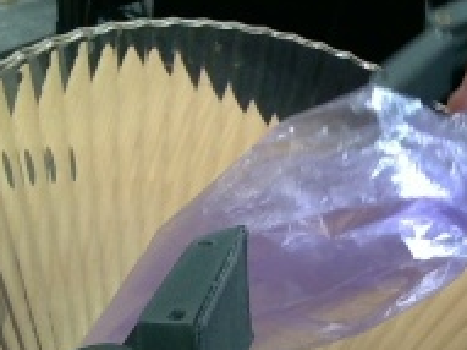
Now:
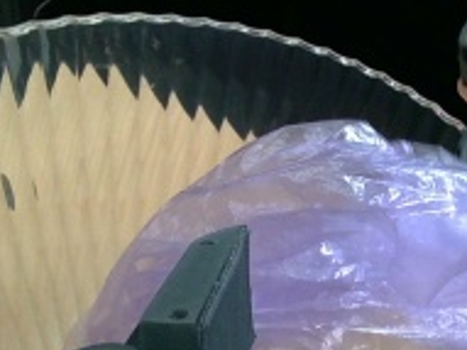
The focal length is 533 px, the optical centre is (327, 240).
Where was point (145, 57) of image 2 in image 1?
[207, 56]
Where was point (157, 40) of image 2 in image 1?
[219, 44]
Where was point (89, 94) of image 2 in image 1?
[152, 81]
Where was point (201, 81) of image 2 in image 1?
[256, 80]
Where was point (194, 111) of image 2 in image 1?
[247, 104]
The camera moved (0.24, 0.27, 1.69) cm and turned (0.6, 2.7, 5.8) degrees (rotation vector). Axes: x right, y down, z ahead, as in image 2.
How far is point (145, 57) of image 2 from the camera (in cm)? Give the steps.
In image 1: (207, 56)
Lens distortion: small
With the camera's turn undone = (207, 56) rotated by (-0.6, -2.7, -5.8) degrees = (163, 74)
Disparity in x = 163 − 145 = 18 px
Pixels from centre = 163 − 327 = -164 px
Depth = (focal length × move right − pixels from centre × move ahead) / disparity = (533 × 0.24 − (-164) × 1.69) / 18 = (127.92 − (-277.16)) / 18 = 405.08 / 18 = 22.5 cm
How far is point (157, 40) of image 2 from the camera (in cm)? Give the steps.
In image 1: (219, 44)
Lens distortion: small
With the camera's turn undone = (219, 44) rotated by (-0.6, -2.7, -5.8) degrees = (174, 61)
Disparity in y = 61 − 40 = 21 px
Pixels from centre = 61 − 240 = -179 px
Depth = (focal length × move down − pixels from centre × move ahead) / disparity = (533 × 0.27 − (-179) × 1.69) / 21 = (143.91 − (-302.51)) / 21 = 446.42 / 21 = 21.3 cm
